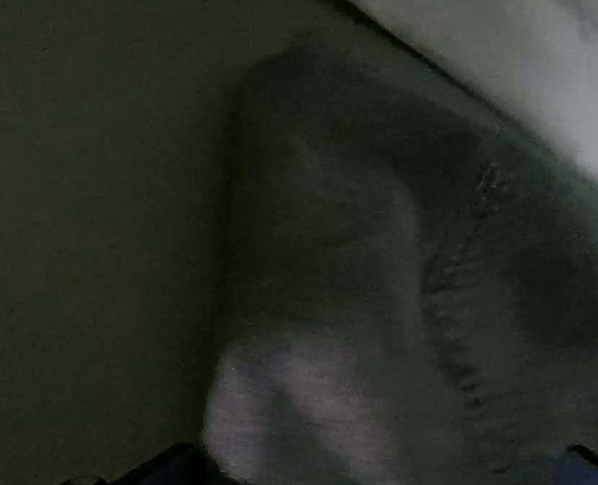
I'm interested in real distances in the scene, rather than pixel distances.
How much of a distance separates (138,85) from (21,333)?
0.284 feet

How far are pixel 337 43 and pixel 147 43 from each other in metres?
0.098

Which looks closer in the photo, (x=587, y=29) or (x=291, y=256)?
(x=291, y=256)

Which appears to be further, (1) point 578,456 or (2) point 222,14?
(2) point 222,14

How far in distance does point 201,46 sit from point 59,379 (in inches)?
4.97

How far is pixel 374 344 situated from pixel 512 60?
211 millimetres

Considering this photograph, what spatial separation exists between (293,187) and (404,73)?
120mm

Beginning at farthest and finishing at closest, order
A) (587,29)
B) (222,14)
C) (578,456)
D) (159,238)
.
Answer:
(587,29)
(222,14)
(159,238)
(578,456)

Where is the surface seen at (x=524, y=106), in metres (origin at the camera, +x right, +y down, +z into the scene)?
(0.137, -0.089, 0.310)

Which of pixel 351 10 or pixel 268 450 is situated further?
pixel 351 10

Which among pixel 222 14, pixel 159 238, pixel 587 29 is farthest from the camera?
pixel 587 29

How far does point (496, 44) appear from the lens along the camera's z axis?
28.1 cm

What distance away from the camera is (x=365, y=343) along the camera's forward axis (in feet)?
0.536

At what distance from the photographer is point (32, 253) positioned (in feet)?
0.421

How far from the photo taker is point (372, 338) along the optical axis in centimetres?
16.5

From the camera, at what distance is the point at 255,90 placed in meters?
0.193

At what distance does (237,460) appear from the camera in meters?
0.139

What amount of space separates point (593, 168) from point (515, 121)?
82mm

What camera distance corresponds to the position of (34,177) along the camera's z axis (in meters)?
0.136

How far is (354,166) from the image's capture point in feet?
0.643

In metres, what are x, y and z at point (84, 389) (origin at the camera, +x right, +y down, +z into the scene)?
(-0.055, 0.035, 0.125)

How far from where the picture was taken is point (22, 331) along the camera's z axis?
0.395 feet

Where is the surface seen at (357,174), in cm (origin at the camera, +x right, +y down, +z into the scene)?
(2.1, -2.5, 19.5)
